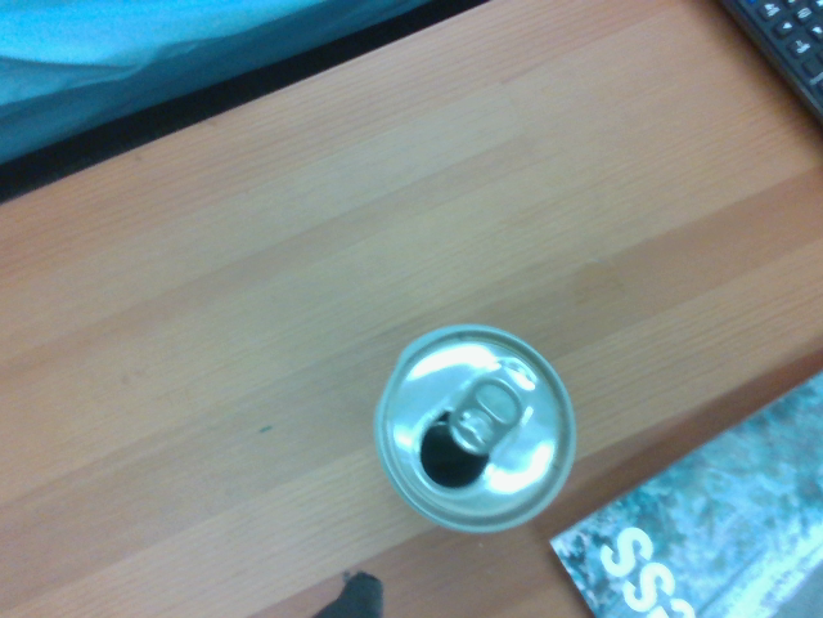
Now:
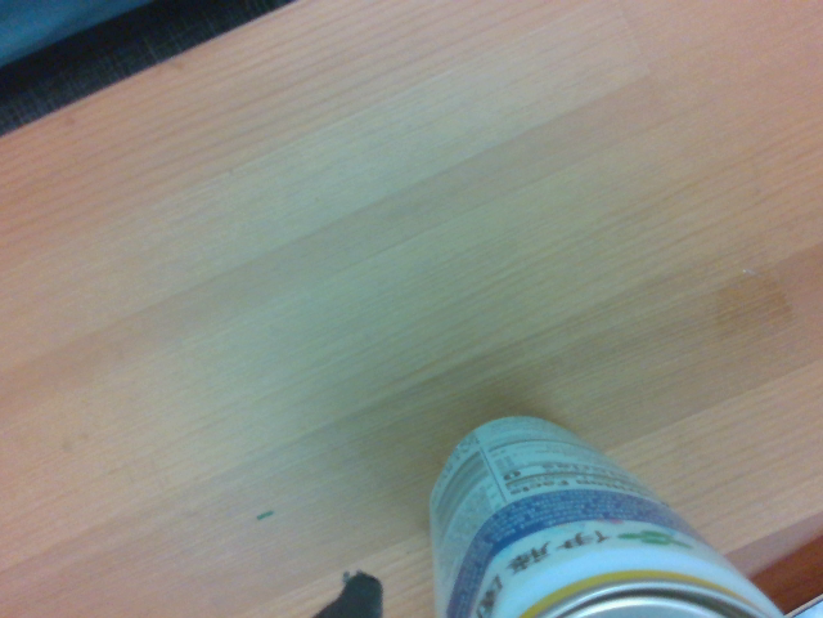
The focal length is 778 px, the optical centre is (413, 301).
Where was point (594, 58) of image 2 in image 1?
[490, 123]
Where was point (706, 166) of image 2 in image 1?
[564, 192]
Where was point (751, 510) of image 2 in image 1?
[603, 421]
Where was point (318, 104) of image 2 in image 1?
[306, 150]
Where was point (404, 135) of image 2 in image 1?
[364, 170]
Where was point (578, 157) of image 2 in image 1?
[480, 186]
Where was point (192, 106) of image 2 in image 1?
[221, 150]
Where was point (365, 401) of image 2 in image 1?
[337, 348]
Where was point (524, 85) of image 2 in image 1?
[444, 139]
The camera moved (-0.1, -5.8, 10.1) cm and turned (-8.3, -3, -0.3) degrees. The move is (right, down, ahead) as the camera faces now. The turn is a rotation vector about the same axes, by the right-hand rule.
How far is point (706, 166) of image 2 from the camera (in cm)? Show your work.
Same point in image 1: (564, 192)
Lens distortion: small
With the camera's turn undone = (564, 192) rotated by (8.3, 3, 0.3) degrees = (613, 73)
Parallax in x = 613 − 706 = -93 px
Pixels from centre = 613 − 413 = 200 px
Depth = (focal length × move right − pixels from centre × move ahead) ÷ parallax = (778 × (-0.1) − 200 × 10.1) ÷ (-93) = (-77.8 − 2020) ÷ (-93) = -2097.8 ÷ (-93) = 22.6 cm
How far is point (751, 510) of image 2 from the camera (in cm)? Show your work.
Same point in image 1: (603, 421)
Lens distortion: small
With the camera's turn undone = (603, 421) rotated by (8.3, 3, 0.3) degrees = (644, 309)
Parallax in y = 309 − 510 = -201 px
Pixels from centre = 309 − 301 = 8 px
Depth = (focal length × move down − pixels from centre × move ahead) ÷ parallax = (778 × (-5.8) − 8 × 10.1) ÷ (-201) = (-4512.4 − 80.8) ÷ (-201) = -4593.2 ÷ (-201) = 22.9 cm
